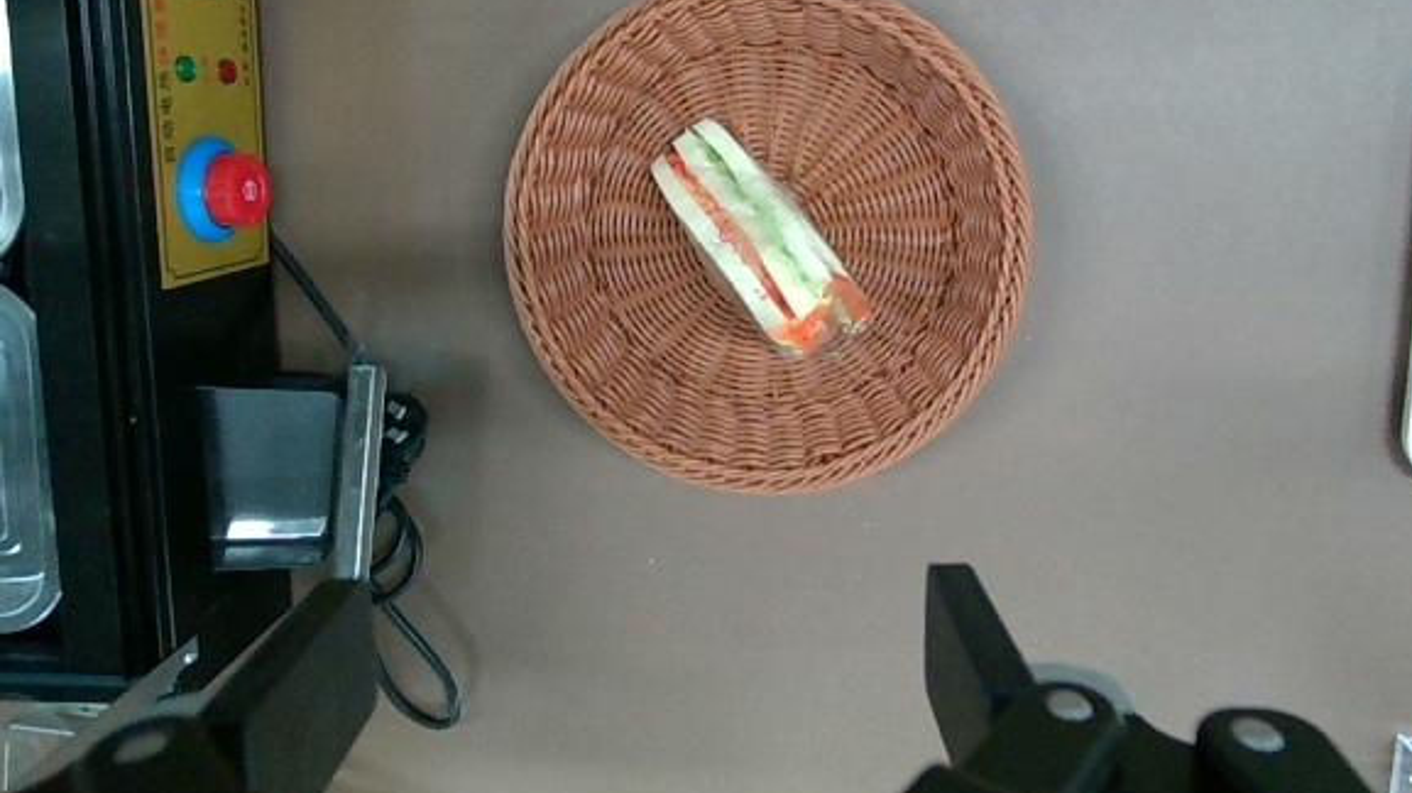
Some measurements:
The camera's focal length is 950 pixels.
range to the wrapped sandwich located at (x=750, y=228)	0.493 m
